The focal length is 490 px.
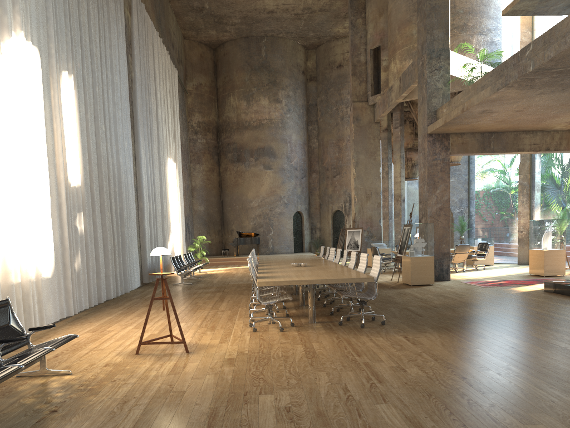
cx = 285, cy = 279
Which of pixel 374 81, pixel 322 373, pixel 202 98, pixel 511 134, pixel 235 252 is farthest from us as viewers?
pixel 202 98

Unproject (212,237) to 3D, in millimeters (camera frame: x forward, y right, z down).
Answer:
(26904, -3964, -2368)

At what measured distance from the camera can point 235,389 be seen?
4.43 metres

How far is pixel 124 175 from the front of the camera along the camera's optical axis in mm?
12390

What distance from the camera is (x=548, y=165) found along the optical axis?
32.3 m

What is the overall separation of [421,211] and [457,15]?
266 inches

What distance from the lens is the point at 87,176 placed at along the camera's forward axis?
31.8ft

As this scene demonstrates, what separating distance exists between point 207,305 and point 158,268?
6612 millimetres

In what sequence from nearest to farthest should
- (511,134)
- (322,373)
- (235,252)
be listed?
1. (322,373)
2. (511,134)
3. (235,252)

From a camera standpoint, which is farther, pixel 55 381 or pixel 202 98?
pixel 202 98

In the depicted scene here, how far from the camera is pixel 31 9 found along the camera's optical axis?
757cm

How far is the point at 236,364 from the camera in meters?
5.32

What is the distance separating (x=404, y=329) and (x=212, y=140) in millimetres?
22218

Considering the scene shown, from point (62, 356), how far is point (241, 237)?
19728 millimetres

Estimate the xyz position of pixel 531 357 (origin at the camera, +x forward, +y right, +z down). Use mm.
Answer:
(5182, 2609, 818)

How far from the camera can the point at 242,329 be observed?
286 inches

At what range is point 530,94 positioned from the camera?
922cm

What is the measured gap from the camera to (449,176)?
12.8 metres

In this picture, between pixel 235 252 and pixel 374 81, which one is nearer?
pixel 374 81

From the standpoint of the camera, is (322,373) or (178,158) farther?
(178,158)

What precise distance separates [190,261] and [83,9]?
29.8 feet

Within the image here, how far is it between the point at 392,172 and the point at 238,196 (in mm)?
8419

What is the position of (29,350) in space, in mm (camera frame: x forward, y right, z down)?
(4735, -2470, 677)
